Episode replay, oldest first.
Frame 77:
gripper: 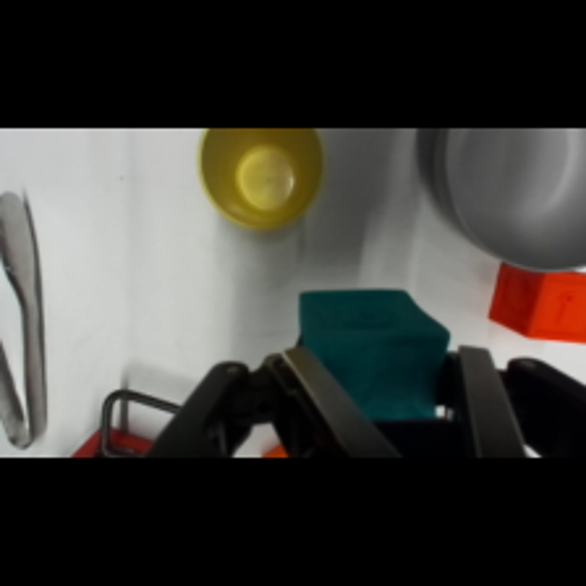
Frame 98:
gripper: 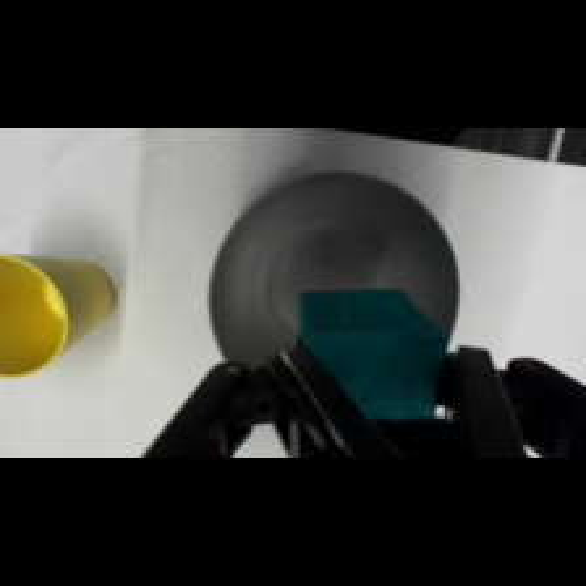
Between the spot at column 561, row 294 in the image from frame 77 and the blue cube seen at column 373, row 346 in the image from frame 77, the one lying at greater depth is the spot at column 561, row 294 in the image from frame 77.
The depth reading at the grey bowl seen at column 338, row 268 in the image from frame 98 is 27.5 centimetres.
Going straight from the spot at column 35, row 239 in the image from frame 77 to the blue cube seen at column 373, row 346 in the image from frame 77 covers 31.4 centimetres.
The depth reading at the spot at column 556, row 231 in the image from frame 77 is 26.7 centimetres.
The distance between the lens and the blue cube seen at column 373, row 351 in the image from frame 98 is 11.7 centimetres.
